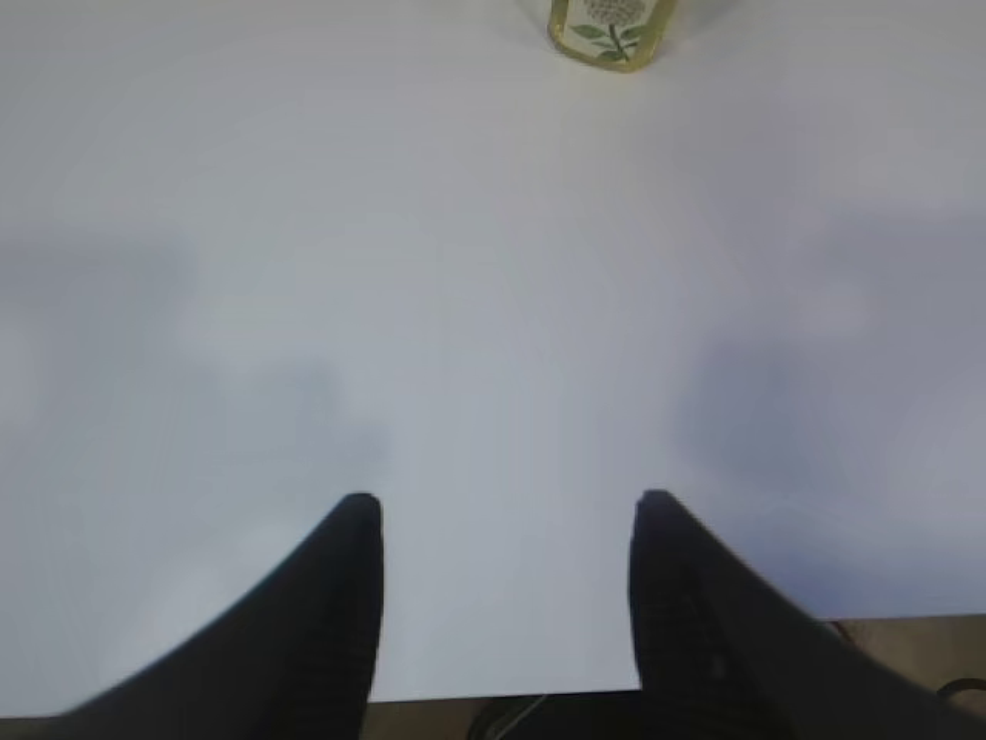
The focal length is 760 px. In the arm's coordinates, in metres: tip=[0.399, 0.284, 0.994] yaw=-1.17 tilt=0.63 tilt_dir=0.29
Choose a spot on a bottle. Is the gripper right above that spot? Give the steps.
Bottle: pixel (610, 34)
Where the gripper would land: (458, 543)
Offset right in the image: about 0.070 m
Offset up in the image: about 0.248 m
Image right, in the arm's axes = (cos(yaw), sin(yaw)) = (cos(-1.17), sin(-1.17)) = (0.390, -0.921)
Image up, in the arm's axes = (-sin(yaw), cos(yaw)) = (0.921, 0.390)
Move = offset right * image right + offset up * image up = 0.070 * (0.390, -0.921) + 0.248 * (0.921, 0.390) = (0.256, 0.032) m
Goal = tip + move = (0.399, 0.284) + (0.256, 0.032) = (0.655, 0.316) m
Distance to move = sqrt(0.256^2 + 0.032^2) = 0.258 m
Lined up (within 0.02 m)? 0.258 >= 0.02, so no
